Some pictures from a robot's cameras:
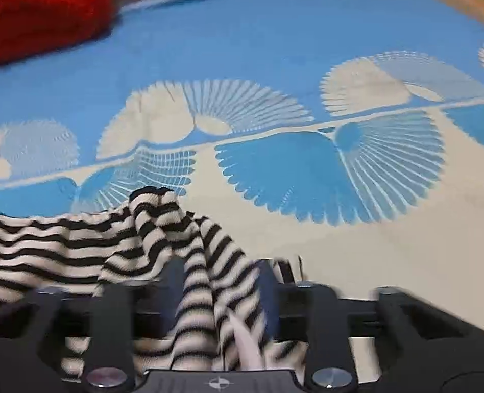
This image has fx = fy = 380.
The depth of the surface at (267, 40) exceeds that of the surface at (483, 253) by 33.9 cm.
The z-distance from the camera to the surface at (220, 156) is 41.0 cm.
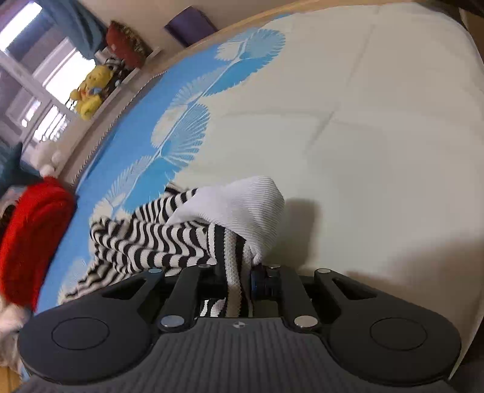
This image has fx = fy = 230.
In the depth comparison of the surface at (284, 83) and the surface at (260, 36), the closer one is the surface at (284, 83).
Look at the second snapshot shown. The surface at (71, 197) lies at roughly 75.7 cm from the camera.
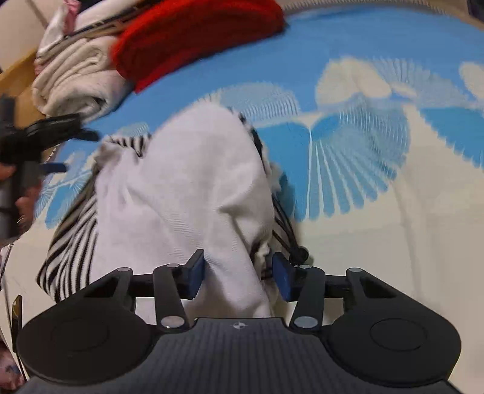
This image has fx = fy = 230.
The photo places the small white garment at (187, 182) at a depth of 14.6 cm.
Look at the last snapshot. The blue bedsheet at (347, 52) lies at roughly 36.8 cm from the camera.
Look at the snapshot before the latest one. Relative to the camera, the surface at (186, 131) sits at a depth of 41.9 cm.
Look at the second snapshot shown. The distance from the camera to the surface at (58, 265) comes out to 56.0 cm.
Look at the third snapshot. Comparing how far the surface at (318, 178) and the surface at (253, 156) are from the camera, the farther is the surface at (318, 178).
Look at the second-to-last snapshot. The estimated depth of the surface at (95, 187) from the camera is 65.2 cm.
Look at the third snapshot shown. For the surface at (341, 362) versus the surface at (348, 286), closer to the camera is the surface at (341, 362).
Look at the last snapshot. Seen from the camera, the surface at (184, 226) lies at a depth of 13.5 cm.
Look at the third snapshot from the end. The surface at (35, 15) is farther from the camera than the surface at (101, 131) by 17.9 cm.
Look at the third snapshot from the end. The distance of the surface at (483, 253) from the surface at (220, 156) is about 28.5 cm.
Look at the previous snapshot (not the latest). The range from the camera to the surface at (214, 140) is 34.0 cm.
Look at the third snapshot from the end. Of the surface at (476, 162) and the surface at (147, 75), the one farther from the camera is the surface at (147, 75).
